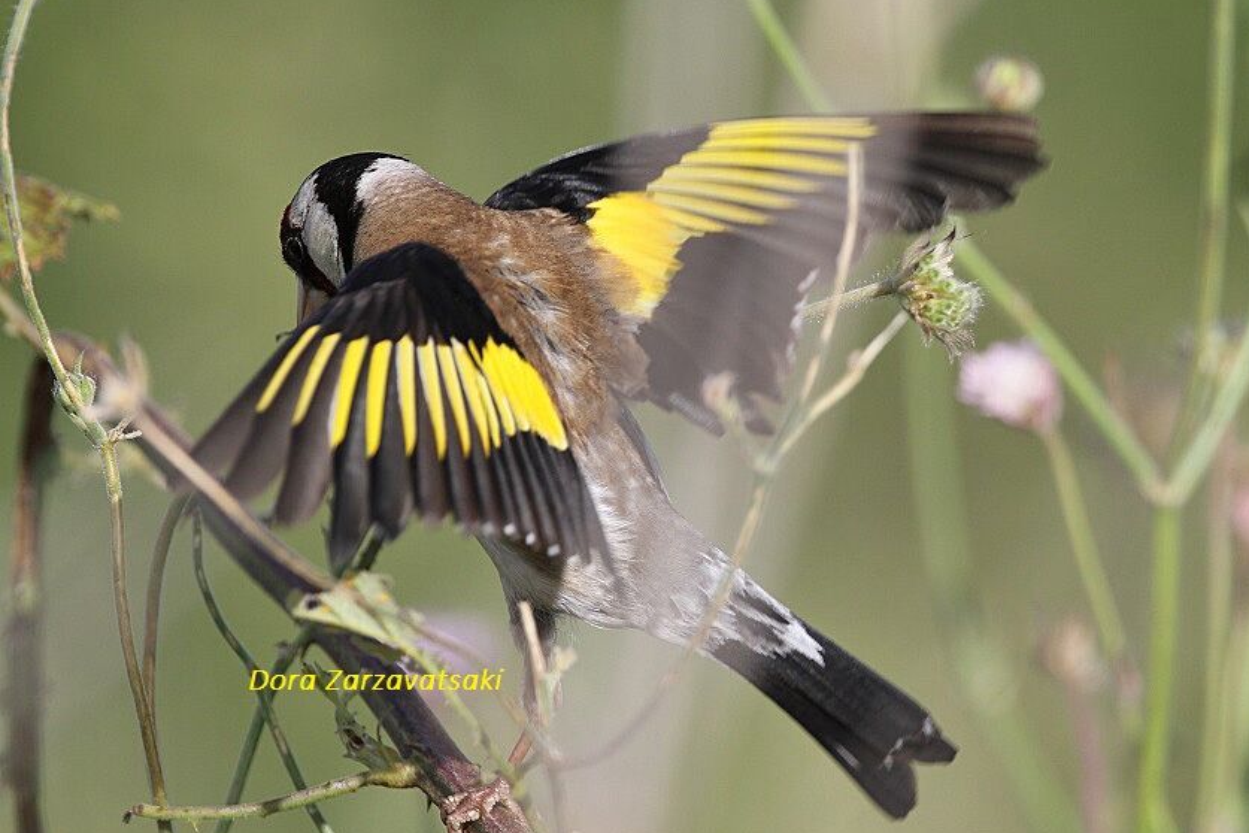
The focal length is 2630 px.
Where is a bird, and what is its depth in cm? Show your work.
Location: (564, 363)
Endpoints: (218, 417), (1012, 196)
Size in the image = √((1012 − 218)² + (417 − 196)²) = 824 px
Actual size ≈ 12.3 cm
Depth = focal length × actual size / size in the image = 2630 × 12.3 / 824 = 39.3 cm
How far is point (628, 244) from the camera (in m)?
0.425
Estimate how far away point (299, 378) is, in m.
0.325
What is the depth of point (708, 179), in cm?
43.1
